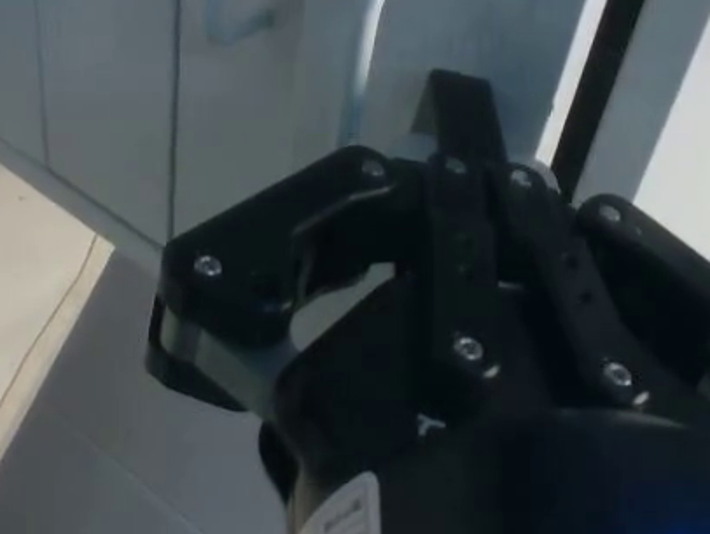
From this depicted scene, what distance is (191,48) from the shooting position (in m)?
0.359

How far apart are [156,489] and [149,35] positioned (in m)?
1.087

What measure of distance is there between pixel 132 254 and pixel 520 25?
243 mm

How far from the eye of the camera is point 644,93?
0.846ft

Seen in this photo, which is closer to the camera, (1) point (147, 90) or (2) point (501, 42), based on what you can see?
(2) point (501, 42)

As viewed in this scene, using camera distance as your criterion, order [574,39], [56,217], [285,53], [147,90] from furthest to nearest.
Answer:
[56,217] → [147,90] → [285,53] → [574,39]

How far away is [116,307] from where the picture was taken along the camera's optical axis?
1.370 m

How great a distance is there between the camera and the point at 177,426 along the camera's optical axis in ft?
4.407

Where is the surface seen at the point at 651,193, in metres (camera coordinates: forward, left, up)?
(0.282, -0.077, 0.019)

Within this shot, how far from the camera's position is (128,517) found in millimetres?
1404

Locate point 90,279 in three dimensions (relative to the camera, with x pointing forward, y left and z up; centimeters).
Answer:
(70.0, 17.6, -0.8)

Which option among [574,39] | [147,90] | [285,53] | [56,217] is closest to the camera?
[574,39]

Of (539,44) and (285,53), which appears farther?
(285,53)

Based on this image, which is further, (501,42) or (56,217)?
(56,217)

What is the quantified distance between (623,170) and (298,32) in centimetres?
10.7

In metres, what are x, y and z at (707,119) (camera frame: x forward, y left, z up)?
(0.293, -0.095, 0.039)

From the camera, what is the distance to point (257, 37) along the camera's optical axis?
335 millimetres

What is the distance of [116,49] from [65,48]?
1.27 inches

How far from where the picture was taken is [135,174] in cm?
42.0

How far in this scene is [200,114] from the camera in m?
0.375

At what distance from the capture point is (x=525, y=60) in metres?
0.258

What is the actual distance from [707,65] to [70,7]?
9.28 inches

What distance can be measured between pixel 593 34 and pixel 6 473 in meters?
1.421
